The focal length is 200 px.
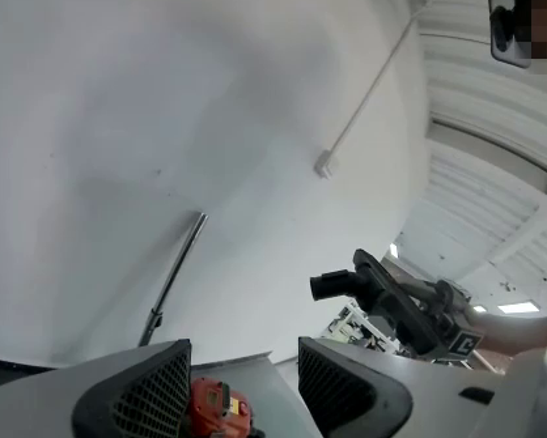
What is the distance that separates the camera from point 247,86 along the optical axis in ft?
1.645

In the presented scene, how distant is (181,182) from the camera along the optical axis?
0.498 meters

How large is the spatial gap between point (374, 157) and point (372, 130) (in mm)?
183

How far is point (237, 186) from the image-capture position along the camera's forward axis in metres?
0.622

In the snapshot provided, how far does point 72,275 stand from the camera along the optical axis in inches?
14.52

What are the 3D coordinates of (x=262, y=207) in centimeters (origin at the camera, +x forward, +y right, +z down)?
(72.7, -4.0, -4.4)

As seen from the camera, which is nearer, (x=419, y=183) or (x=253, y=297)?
(x=253, y=297)

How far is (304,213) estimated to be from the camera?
899 mm

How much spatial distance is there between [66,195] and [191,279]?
0.480 meters

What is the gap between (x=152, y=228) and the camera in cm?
49.1

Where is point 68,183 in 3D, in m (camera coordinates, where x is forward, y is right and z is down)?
(0.310, -0.457, -0.097)

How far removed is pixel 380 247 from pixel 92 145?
7.529 feet

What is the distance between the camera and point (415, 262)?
4474 mm

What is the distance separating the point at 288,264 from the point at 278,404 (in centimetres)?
114.3

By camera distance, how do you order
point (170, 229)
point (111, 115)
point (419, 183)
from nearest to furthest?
point (111, 115) < point (170, 229) < point (419, 183)

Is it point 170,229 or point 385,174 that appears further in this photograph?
point 385,174

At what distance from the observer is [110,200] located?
391 mm

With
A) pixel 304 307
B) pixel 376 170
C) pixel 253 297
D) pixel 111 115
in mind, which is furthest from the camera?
pixel 304 307

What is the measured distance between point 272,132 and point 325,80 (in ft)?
0.982

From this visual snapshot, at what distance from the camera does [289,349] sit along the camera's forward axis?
1.804 meters

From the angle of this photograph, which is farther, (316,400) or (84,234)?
(84,234)

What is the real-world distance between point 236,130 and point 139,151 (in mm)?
266

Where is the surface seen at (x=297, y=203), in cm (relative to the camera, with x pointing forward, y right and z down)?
(83.9, 10.2, -6.7)
